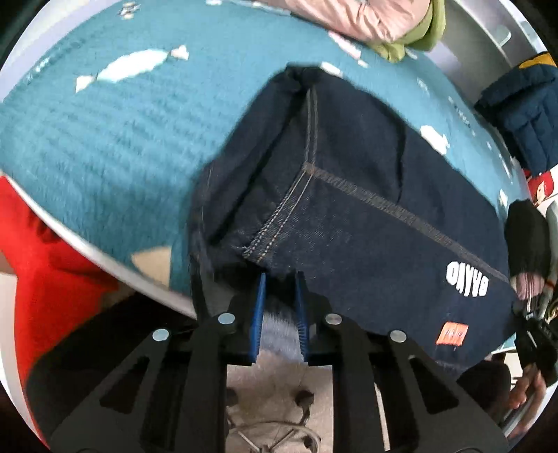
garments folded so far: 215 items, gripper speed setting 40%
I want to know how far point 180,300 is from point 192,200. Give it in cm. Format: JSON
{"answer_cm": 7}
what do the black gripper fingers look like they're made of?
They look like black plastic held together with metal screws.
How much extra distance from the camera does point 308,379 have compared with point 402,87 (cm)? Format: JSON
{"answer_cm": 20}
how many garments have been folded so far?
215 items have been folded so far.
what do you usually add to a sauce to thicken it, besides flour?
cornstarch
How far from the camera would you say point 180,300 is (cm)? Format: JSON
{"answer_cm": 14}
How far are the teal quilted bedspread located at 122,139 and point 402,87 from each other (cm)? Format: JSON
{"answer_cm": 49}
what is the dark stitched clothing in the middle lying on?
It's lying on a teal cloth with white patches.
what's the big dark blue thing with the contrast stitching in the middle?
a folded navy garment
